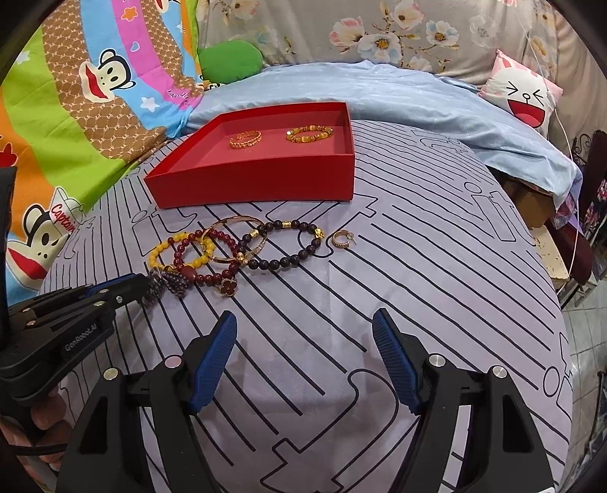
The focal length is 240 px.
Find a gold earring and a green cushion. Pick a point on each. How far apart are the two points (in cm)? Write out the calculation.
Gold earring: at (346, 233), depth ≈ 19.9 cm
Green cushion: at (232, 60), depth ≈ 79.9 cm
Difference across the image ≈ 98.9 cm
Depth difference = 79.9 - 19.9 = 60.0 cm
Total distance = sqrt(difference across the image^2 + depth difference^2) = sqrt(98.9^2 + 60.0^2) = 115.7 cm
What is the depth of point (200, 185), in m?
0.226
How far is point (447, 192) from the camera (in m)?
0.230
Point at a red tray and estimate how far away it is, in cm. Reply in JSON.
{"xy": [203, 171], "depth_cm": 21.2}
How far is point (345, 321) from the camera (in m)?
0.151
